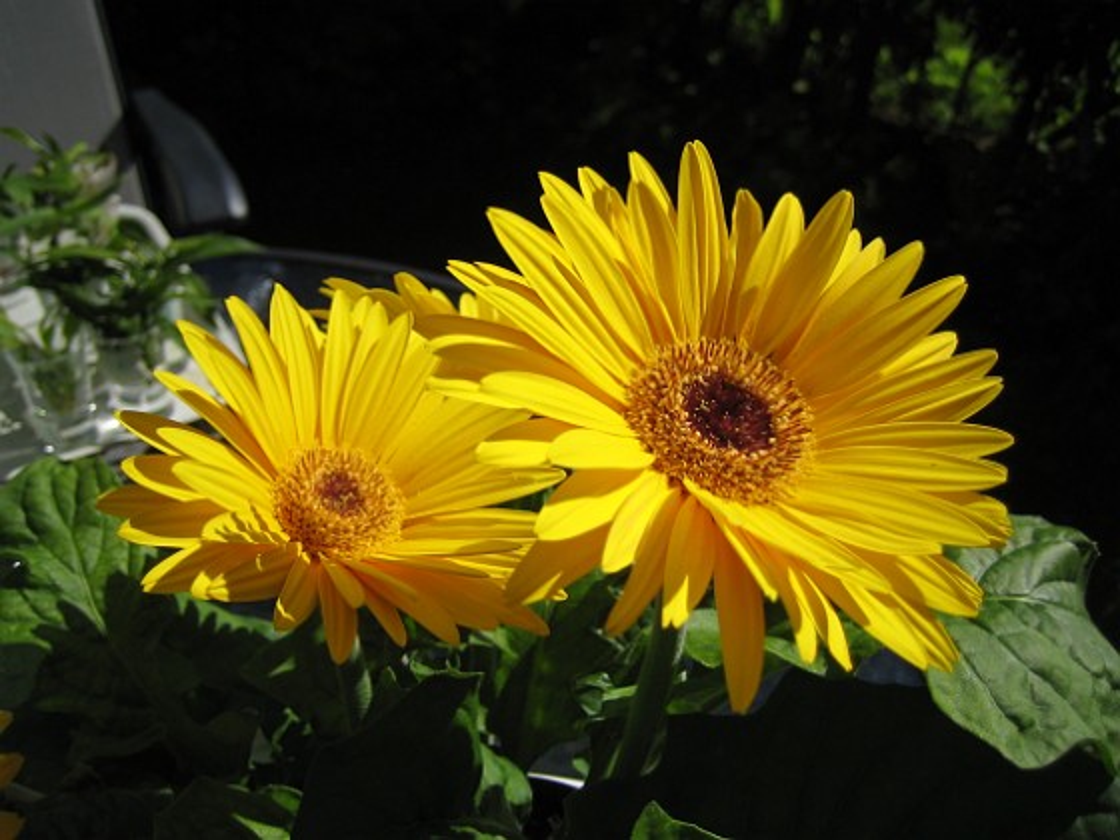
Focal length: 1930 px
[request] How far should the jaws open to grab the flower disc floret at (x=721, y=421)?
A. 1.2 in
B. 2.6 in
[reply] A
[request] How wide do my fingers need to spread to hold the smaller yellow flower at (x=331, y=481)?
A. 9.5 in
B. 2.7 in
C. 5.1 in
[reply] B
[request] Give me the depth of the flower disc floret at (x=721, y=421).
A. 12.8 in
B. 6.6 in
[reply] A
